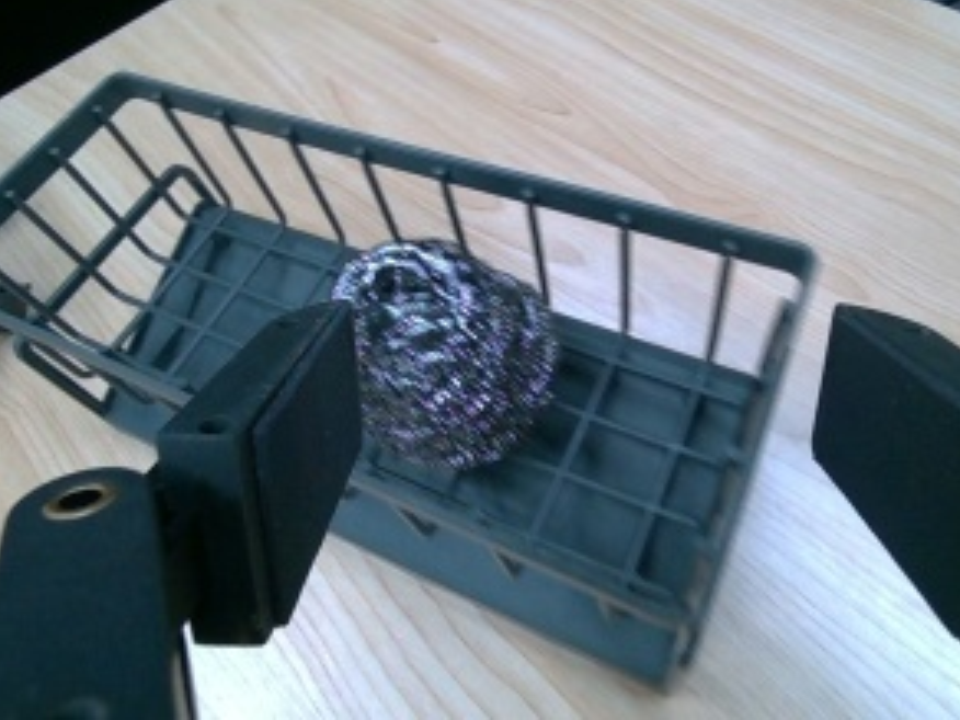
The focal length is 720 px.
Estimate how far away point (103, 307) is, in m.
0.322
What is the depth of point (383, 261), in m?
0.185
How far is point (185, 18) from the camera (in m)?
0.437
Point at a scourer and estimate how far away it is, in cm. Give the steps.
Location: (448, 353)
Edge pixels: (426, 240), (481, 464)
Apparent span = √((481 - 426)² + (464 - 240)²) = 231 px
Physical span ≈ 5.9 cm
Distance = focal length · physical span / apparent span = 720 · 5.9 / 231 = 18.4 cm
